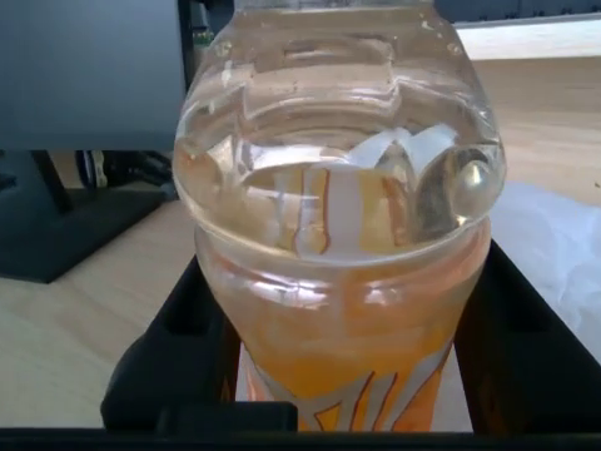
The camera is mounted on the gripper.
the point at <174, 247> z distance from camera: 41.1 centimetres
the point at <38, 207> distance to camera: 49.0 centimetres
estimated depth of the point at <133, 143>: 36.0 centimetres
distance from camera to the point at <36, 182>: 47.1 centimetres
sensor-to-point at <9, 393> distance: 26.5 centimetres
